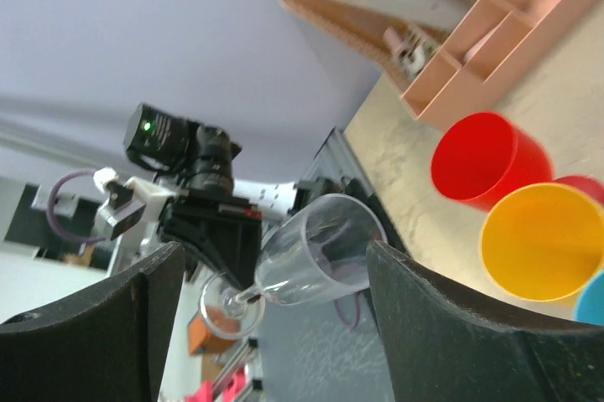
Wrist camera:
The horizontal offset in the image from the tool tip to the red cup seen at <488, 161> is 20.9 centimetres to the right.
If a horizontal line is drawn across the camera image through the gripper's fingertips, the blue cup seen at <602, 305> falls below it.
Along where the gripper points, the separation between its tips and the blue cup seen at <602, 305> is 0.7 centimetres.
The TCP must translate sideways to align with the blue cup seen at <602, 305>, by 19.6 centimetres to the right.
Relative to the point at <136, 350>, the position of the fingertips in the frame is higher.
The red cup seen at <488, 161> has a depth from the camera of 35.9 centimetres.
